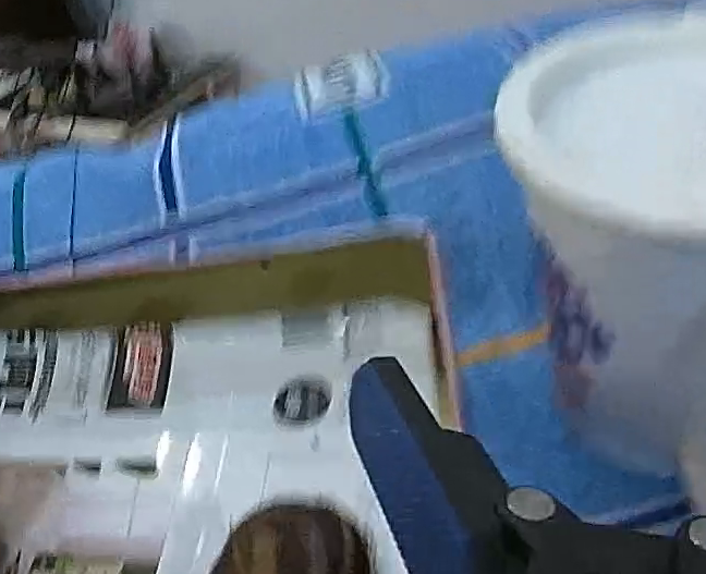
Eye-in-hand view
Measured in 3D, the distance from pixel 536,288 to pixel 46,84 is 1686 millimeters.
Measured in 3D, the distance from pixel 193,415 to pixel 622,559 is 175 millimeters.
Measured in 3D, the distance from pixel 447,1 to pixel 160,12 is 798 millimeters.
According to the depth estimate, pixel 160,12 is 1553 millimeters from the camera.
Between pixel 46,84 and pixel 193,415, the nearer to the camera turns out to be pixel 193,415.
